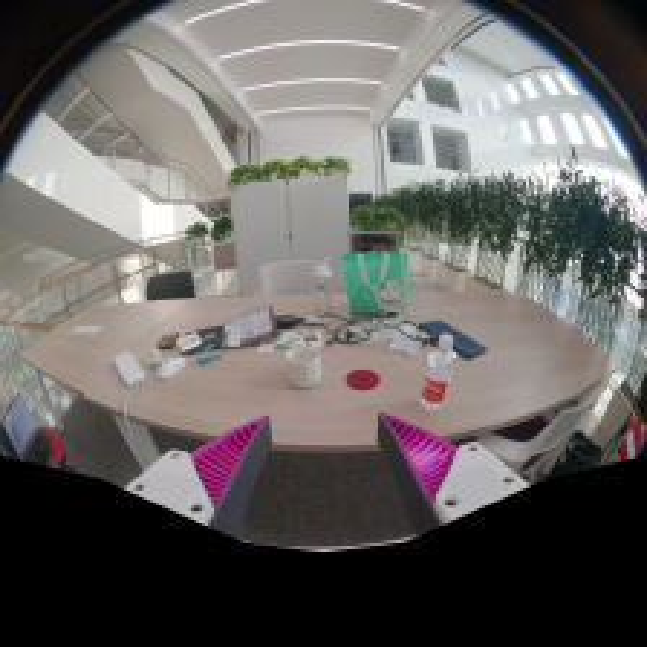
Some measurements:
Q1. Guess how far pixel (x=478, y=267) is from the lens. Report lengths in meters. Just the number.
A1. 2.99

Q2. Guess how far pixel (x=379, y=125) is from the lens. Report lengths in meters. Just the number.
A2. 5.75

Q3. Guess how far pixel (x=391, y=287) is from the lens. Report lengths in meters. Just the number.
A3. 0.94

